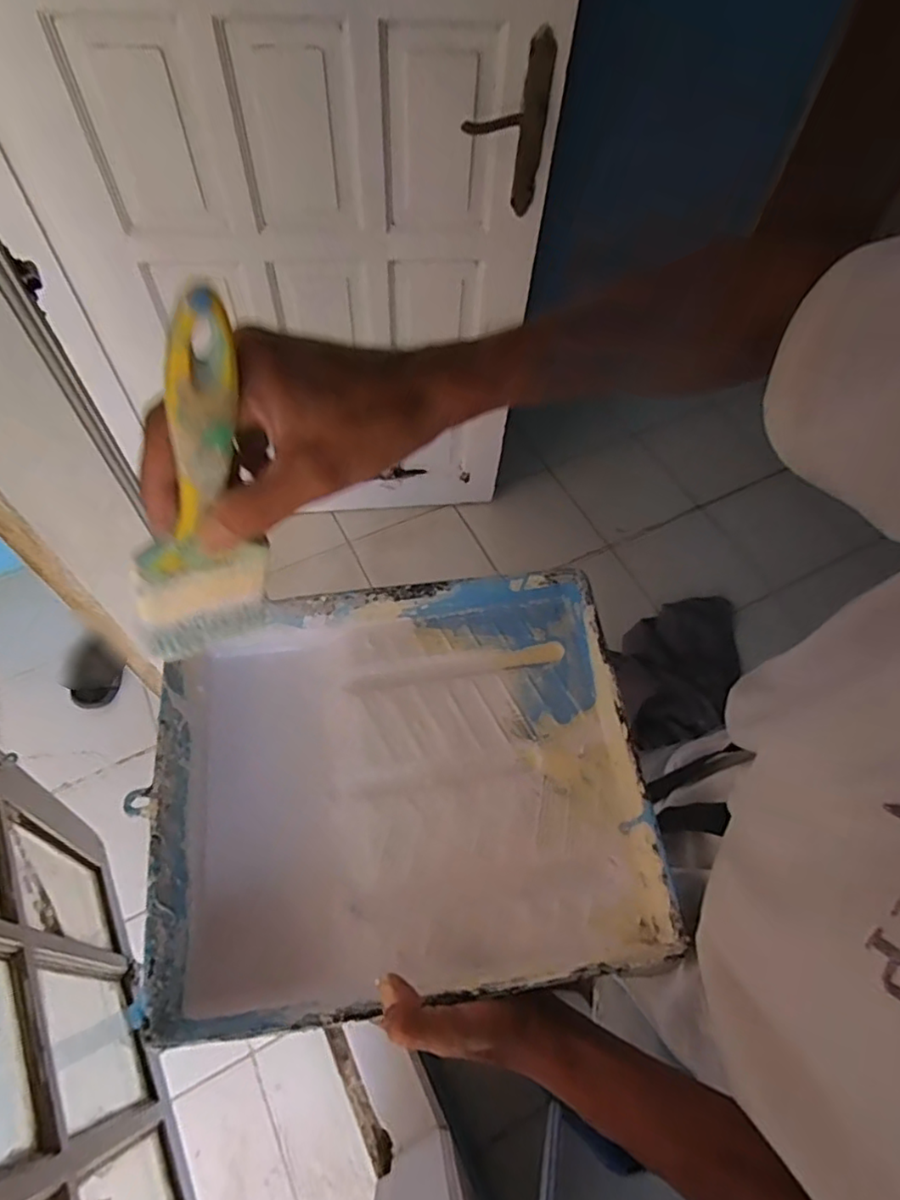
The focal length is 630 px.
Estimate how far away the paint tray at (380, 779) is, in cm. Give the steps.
Edge pixels: (140, 1004), (681, 915)
True size parallel to the image plane ≈ 41.8 cm
Apparent size = √((681 - 140)² + (1004 - 915)²) = 548 px
Depth = focal length × true size / apparent size = 630 × 41.8 / 548 = 48.1 cm
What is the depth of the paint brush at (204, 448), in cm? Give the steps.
Edge pixels: (202, 284), (200, 652)
True size parallel to the image plane ≈ 15.9 cm
Apparent size = √((202 - 200)² + (652 - 284)²) = 368 px
Depth = focal length × true size / apparent size = 630 × 15.9 / 368 = 27.2 cm
